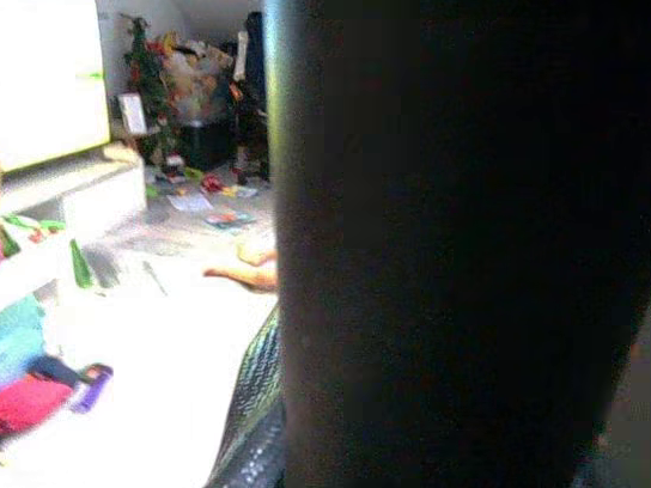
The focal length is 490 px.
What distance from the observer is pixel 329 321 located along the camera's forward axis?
61 mm

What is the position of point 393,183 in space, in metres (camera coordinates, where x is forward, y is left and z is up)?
(0.052, -0.007, 0.006)

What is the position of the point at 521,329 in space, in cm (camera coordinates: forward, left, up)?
(5.6, -2.3, -1.0)

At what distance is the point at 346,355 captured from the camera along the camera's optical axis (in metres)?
0.06

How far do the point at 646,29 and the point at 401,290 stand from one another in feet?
0.12

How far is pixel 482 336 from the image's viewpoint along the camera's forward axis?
0.06 meters

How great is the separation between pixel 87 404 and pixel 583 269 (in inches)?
54.26

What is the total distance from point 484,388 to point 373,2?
0.04m

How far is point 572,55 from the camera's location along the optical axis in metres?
0.05

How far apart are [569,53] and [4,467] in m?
1.33

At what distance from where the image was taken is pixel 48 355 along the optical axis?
1309 millimetres

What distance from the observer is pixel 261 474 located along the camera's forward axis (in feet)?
0.22

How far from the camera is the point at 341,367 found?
2.44 inches

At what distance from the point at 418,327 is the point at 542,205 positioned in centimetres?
2.0

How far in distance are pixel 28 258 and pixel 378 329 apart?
1.24 meters

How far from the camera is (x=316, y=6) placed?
48 mm

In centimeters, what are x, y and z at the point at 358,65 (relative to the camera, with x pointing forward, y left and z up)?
(4.8, -0.3, 1.8)

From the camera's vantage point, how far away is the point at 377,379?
0.200 ft
